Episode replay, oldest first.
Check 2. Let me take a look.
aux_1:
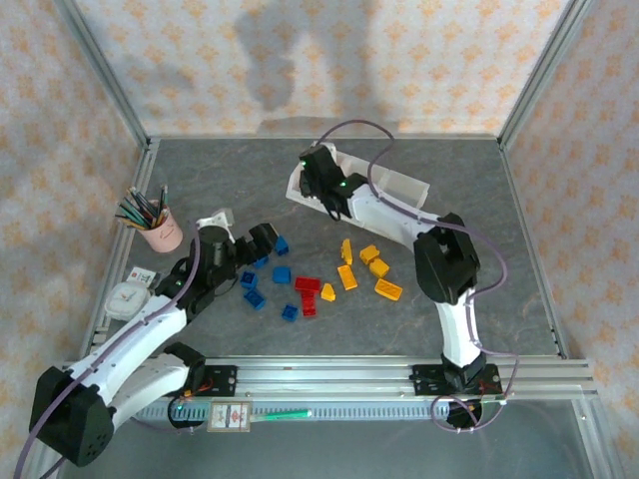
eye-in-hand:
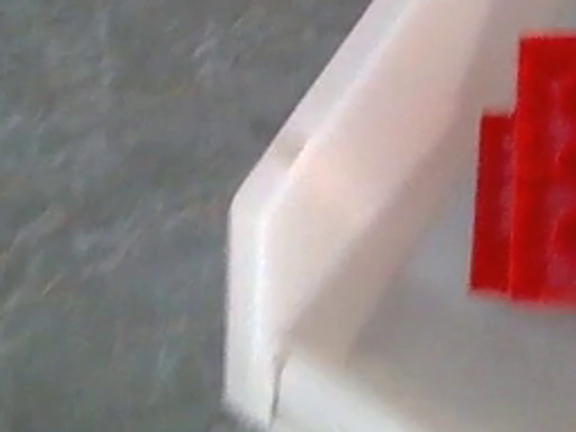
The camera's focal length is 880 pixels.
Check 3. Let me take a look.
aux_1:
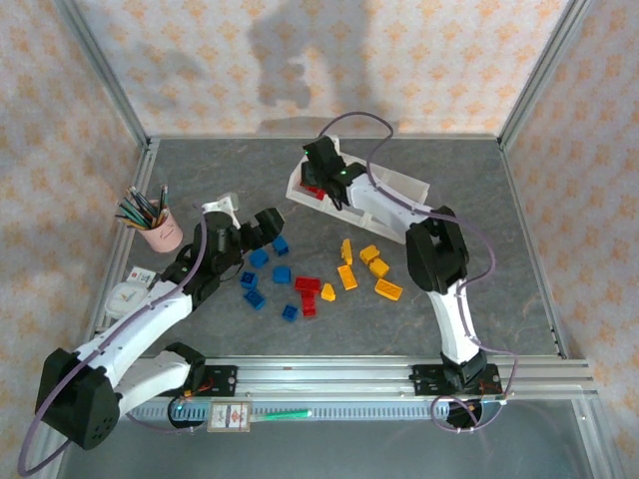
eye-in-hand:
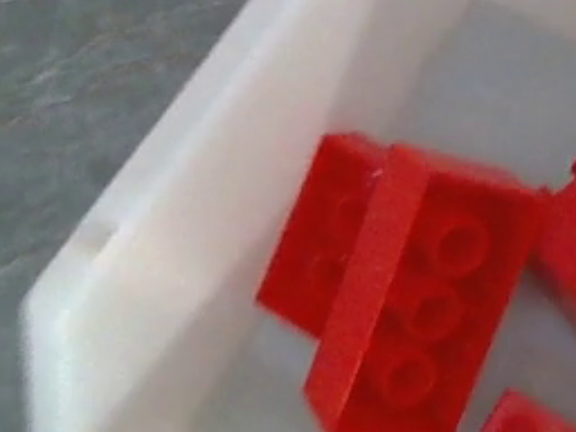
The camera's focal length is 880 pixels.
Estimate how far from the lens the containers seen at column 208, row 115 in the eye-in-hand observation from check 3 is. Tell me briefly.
Approximately 6.8 inches.
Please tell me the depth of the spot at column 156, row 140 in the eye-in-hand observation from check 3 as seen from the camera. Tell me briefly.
Close to 6.9 inches.
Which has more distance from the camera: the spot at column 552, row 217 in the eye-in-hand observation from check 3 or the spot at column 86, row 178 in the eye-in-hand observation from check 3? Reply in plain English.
The spot at column 86, row 178 in the eye-in-hand observation from check 3, I'd say.
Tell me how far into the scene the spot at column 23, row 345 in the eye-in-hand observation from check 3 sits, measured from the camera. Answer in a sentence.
The spot at column 23, row 345 in the eye-in-hand observation from check 3 sits about 10.1 inches away.
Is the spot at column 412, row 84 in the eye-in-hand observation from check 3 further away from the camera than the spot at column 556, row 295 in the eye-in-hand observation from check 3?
Yes.
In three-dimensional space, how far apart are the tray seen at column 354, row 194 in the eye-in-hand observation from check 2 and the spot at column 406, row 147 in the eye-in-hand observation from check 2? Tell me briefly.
Around 0.8 inches.
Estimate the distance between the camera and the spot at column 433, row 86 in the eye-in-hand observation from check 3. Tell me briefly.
Looks like 9.6 inches.
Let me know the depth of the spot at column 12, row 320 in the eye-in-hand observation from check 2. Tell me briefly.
Maybe 11.7 inches.
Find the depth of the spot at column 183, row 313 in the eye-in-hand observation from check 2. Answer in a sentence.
The depth is 10.8 inches.
